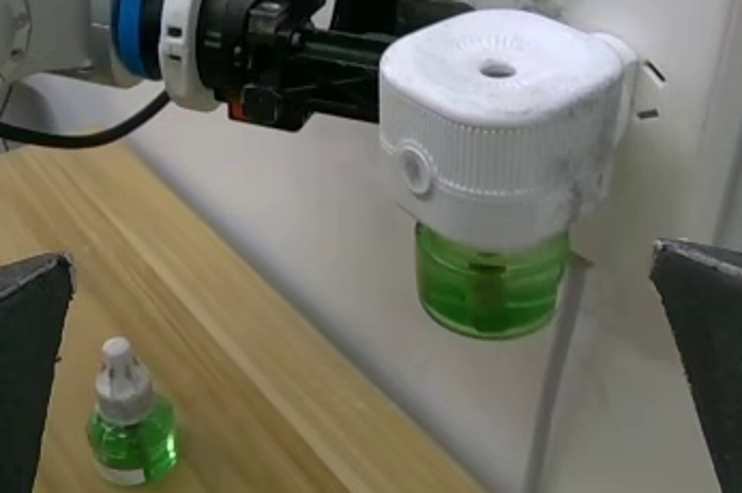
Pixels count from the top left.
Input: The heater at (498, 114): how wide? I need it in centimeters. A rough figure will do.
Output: approx. 6 cm
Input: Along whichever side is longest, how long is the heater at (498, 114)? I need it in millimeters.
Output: approx. 94 mm
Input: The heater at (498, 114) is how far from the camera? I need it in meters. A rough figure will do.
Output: approx. 0.20 m
